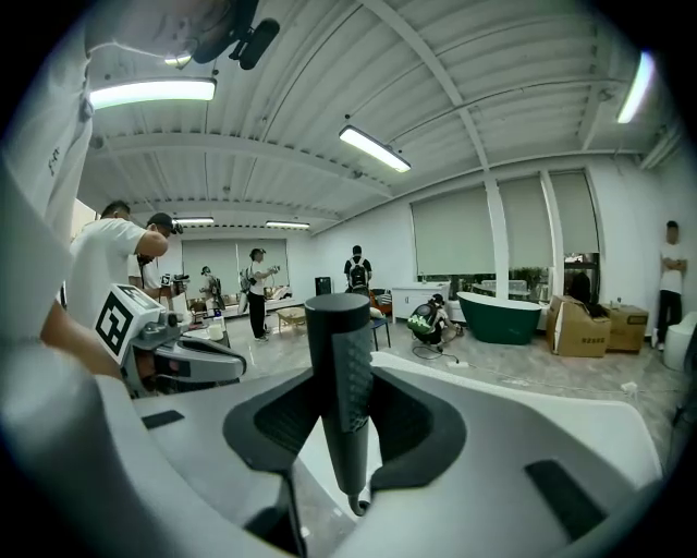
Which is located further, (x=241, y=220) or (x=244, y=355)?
(x=241, y=220)

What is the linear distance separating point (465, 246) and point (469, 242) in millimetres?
111

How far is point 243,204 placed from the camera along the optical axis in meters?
2.88

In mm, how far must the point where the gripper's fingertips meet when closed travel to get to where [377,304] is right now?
3400

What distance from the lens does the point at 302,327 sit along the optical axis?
3.41 m

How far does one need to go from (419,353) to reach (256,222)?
4.69 metres

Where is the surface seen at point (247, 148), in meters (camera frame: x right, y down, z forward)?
(-1.172, -1.581, 1.391)

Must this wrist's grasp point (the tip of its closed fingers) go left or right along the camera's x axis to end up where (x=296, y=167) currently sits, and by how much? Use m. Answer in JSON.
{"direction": "left", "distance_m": 0.812}

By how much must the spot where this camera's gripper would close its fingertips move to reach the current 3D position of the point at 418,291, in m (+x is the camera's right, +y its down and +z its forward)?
(1.217, 0.052, 2.626)

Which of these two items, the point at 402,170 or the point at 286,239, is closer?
the point at 402,170

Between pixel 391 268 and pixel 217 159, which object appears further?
pixel 391 268

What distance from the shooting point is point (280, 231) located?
455.2 cm

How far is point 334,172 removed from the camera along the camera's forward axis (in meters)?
2.19

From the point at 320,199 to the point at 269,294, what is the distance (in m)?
3.18

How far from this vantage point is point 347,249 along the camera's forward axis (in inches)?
184.83

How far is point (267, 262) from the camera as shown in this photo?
4704 mm

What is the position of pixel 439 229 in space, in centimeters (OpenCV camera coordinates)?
(176.4, -109.8, 288.8)

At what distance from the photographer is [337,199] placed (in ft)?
11.77

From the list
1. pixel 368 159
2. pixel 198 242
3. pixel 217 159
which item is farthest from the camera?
pixel 198 242

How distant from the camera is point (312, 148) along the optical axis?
1.81m

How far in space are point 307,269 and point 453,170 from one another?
453.4cm

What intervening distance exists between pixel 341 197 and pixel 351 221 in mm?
1041

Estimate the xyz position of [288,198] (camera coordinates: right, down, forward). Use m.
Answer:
(-1.330, -1.885, 3.212)

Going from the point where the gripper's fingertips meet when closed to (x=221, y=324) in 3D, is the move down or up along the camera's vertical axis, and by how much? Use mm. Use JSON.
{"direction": "down", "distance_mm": 224}

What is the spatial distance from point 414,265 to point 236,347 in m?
3.74

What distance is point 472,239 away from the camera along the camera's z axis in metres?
2.47

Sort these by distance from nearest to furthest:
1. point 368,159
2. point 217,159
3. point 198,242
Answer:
point 217,159 < point 368,159 < point 198,242
